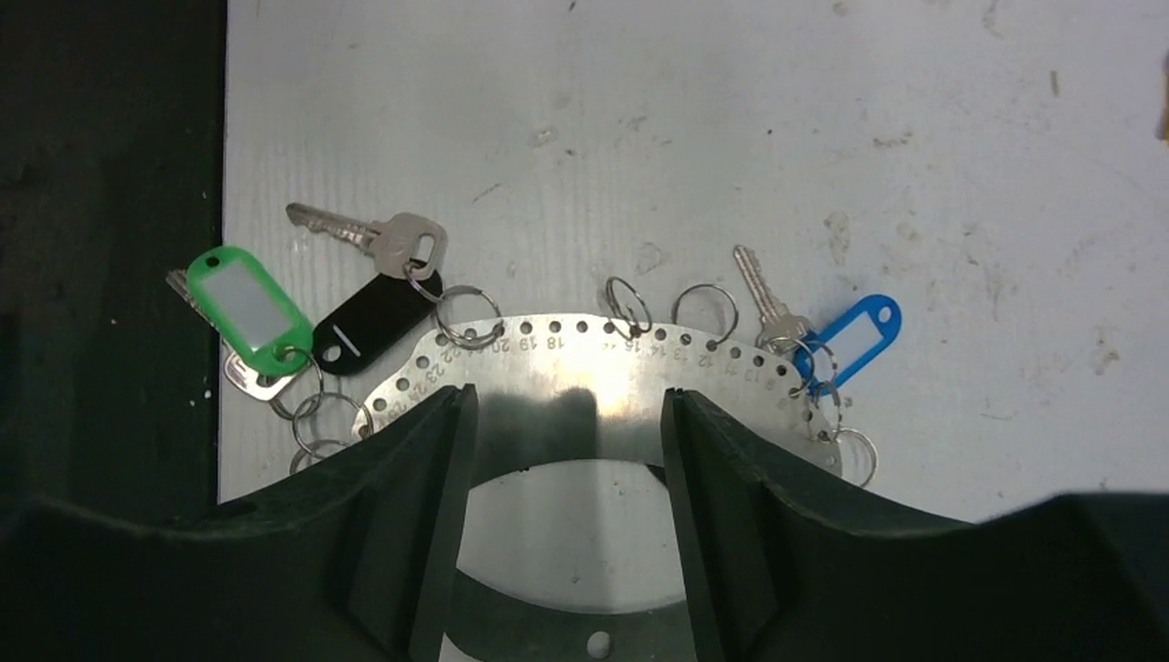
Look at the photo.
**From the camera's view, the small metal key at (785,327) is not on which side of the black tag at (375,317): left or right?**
left

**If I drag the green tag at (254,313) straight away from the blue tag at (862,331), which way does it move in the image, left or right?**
left

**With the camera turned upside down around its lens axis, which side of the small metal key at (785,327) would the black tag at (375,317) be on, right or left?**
right

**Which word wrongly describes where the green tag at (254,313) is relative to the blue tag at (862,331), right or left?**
right

